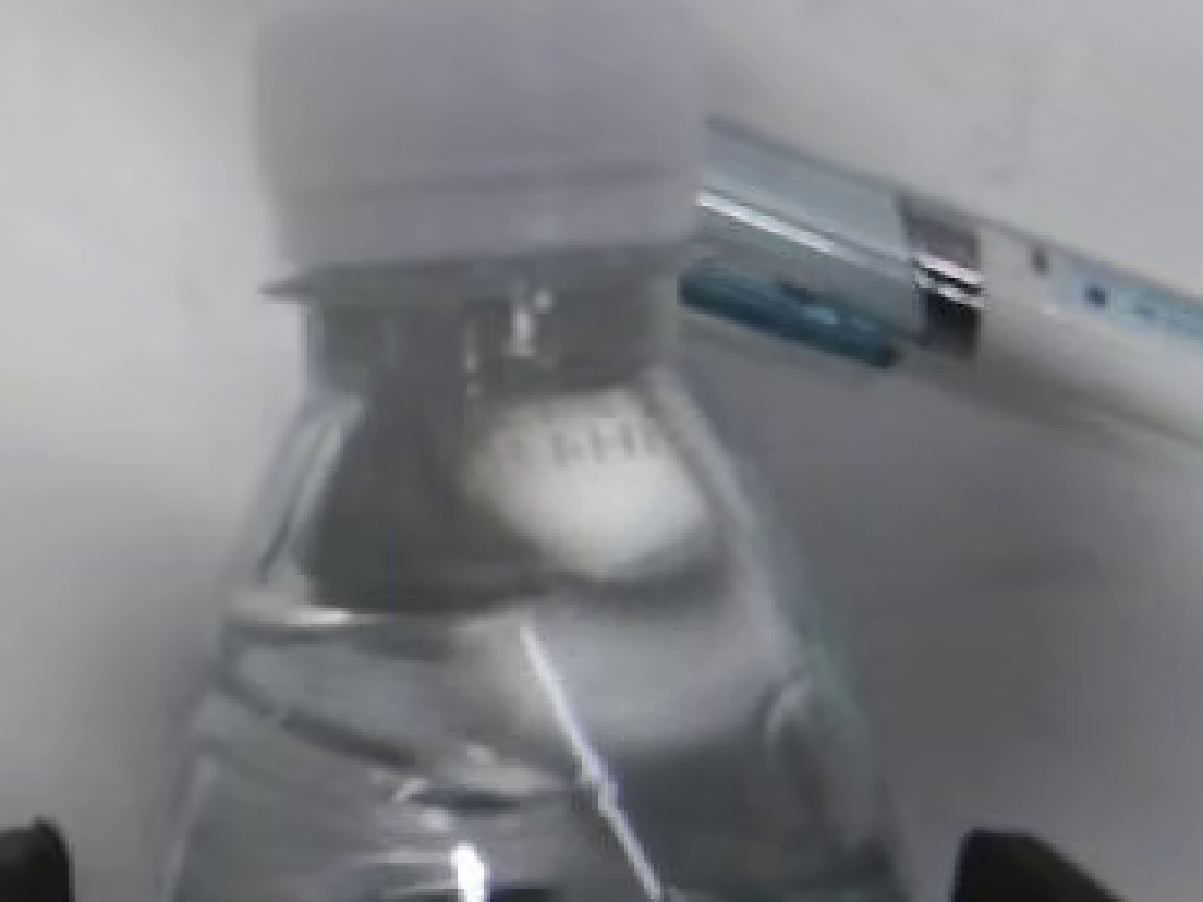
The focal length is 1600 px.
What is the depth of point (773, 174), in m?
0.143
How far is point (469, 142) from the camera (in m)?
0.143
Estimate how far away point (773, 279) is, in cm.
14.4
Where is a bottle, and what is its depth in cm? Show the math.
Position in the image: (478, 704)
Opposite edges: (214, 666), (838, 666)
Apparent size = 838 - 214 = 624 px
Physical size ~ 5.8 cm
Depth = focal length * physical size / apparent size = 1600 * 5.8 / 624 = 14.9 cm
